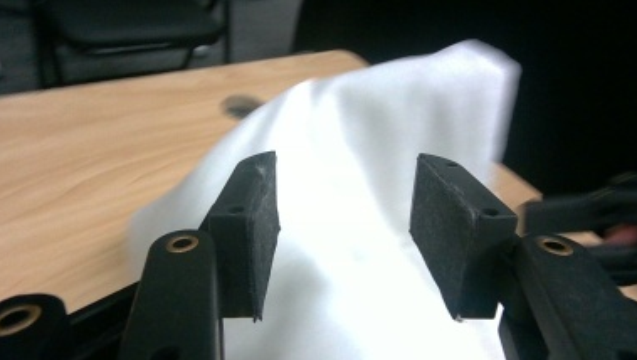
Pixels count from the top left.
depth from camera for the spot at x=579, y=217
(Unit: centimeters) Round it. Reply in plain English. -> 22 centimeters from the camera.
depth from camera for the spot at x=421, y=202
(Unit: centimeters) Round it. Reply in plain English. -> 10 centimeters from the camera.
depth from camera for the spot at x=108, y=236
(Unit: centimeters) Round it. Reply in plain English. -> 26 centimeters from the camera.
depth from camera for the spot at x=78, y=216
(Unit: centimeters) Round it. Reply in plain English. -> 26 centimeters from the camera.
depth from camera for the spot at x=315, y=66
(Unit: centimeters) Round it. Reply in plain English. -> 52 centimeters from the camera.
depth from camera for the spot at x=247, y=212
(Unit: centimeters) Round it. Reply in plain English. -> 8 centimeters from the camera.
